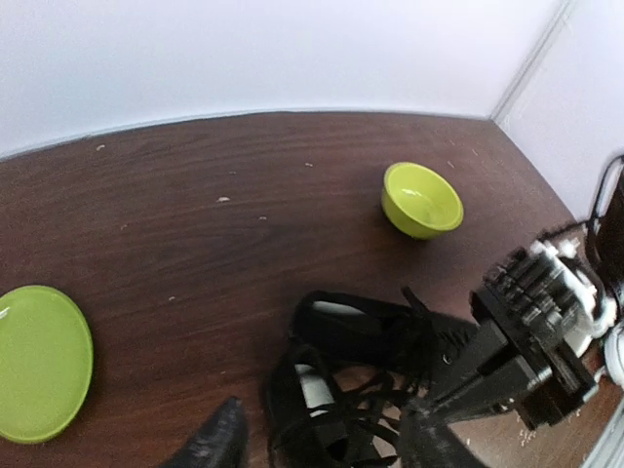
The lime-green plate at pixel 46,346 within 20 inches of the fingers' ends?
Yep
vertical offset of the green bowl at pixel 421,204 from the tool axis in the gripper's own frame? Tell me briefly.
Move the gripper 4.8 centimeters down.
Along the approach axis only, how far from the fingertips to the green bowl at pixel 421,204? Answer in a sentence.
Projected onto the approach axis, the distance from the fingertips to the green bowl at pixel 421,204 comes to 37.5 centimeters.
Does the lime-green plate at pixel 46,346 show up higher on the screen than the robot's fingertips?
Yep.
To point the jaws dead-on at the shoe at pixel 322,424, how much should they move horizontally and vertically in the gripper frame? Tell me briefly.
Shift 0.1 centimeters to the left and 12.9 centimeters down.
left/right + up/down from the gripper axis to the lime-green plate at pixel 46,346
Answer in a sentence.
The gripper should go 26.5 centimeters to the left and 9.7 centimeters down.
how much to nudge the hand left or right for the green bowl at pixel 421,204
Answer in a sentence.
The sideways correction needed to align the end effector with the green bowl at pixel 421,204 is 14.0 centimeters to the right.
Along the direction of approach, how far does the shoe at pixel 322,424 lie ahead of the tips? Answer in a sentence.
The approach depth from the fingertips to the shoe at pixel 322,424 is about 8.4 centimeters.
